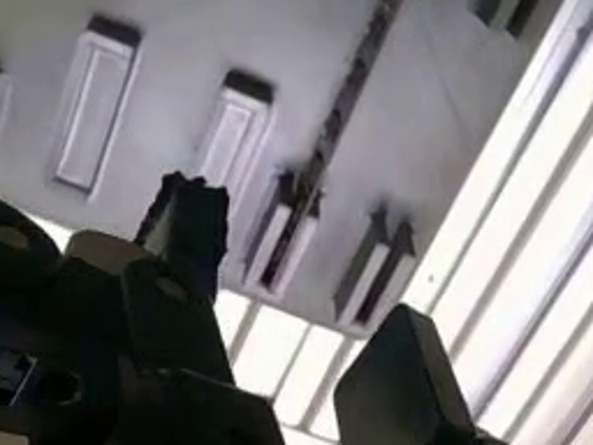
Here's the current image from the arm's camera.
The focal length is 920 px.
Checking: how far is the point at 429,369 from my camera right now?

13.2 cm

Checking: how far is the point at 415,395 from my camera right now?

13.0 cm

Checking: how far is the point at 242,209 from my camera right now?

32.5 cm

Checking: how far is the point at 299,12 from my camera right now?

30.0 cm

